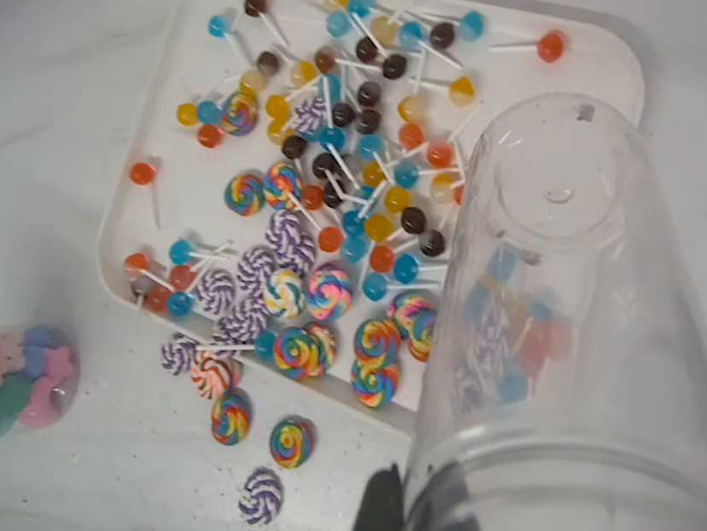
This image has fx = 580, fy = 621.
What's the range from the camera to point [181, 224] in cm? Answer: 39.0 cm.
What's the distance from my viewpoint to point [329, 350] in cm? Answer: 33.7 cm.
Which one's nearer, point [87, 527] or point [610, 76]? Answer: Point [610, 76].
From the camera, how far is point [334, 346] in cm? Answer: 33.9 cm.
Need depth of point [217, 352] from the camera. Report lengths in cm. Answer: 35.7 cm.
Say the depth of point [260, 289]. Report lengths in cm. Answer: 36.2 cm.
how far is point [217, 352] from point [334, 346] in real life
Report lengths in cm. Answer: 7.1 cm.
